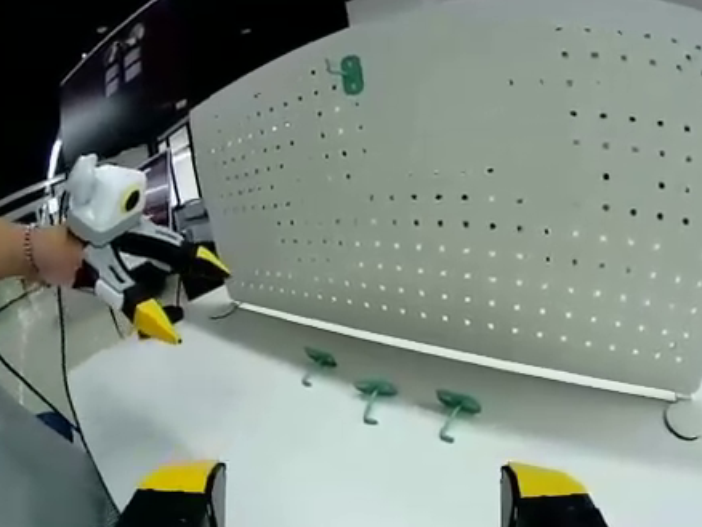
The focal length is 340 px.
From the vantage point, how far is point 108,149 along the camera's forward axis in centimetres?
71.4

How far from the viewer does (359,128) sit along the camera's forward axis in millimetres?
337

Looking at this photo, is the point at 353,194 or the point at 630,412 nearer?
the point at 630,412

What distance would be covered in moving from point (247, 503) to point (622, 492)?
0.294m

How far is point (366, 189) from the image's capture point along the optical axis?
1.176 ft

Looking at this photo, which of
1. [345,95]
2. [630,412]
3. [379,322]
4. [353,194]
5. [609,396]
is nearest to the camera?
[630,412]

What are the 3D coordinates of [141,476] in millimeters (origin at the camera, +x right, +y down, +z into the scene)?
(-205, 195, 232)

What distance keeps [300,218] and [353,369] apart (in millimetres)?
199

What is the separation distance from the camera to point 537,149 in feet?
0.792

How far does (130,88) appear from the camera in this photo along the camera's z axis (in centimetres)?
62.3

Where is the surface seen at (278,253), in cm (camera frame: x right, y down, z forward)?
(-10.4, -1.5, 48.2)

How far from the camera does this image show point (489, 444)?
233mm

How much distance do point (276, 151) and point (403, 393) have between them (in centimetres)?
32.7

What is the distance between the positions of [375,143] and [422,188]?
6.7 centimetres

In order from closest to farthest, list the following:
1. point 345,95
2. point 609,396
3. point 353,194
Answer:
point 609,396, point 345,95, point 353,194

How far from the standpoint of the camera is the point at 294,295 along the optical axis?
1.610 feet

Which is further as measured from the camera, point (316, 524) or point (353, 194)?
point (353, 194)

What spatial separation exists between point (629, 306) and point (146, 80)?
94.0 cm

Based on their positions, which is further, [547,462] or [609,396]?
[609,396]

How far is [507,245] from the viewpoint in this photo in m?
0.285

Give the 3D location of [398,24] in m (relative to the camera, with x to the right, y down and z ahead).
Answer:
(0.043, -0.235, 0.268)

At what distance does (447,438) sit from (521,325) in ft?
0.435

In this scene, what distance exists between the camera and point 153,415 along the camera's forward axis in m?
0.324
